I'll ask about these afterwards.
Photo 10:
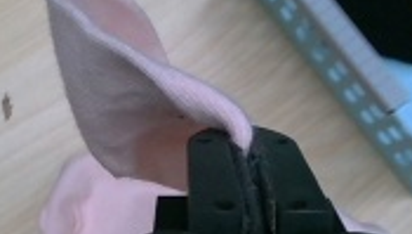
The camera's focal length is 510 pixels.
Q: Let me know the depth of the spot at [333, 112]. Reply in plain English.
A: The depth is 315 millimeters.
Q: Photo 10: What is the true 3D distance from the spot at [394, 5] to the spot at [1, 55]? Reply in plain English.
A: Just about 245 millimeters.
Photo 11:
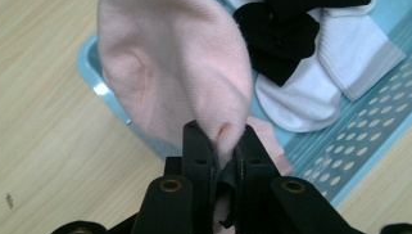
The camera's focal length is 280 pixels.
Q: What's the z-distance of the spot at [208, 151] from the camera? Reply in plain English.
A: Approximately 90 millimeters.
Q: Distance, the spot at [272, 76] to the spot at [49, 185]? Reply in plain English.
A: About 247 millimeters apart.
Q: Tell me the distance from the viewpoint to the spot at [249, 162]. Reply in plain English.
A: It's roughly 83 millimeters from the lens.
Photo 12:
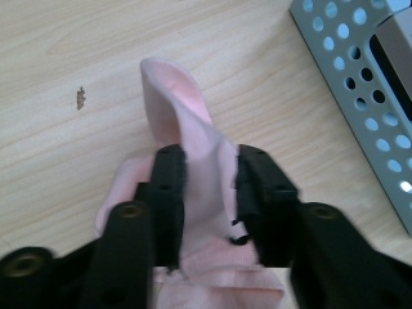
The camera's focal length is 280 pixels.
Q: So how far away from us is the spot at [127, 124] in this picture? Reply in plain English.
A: 187 millimeters from the camera.
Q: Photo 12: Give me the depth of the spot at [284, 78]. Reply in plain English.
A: It's roughly 208 millimeters from the lens.
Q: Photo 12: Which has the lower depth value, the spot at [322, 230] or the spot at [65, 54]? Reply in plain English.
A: The spot at [322, 230] is in front.
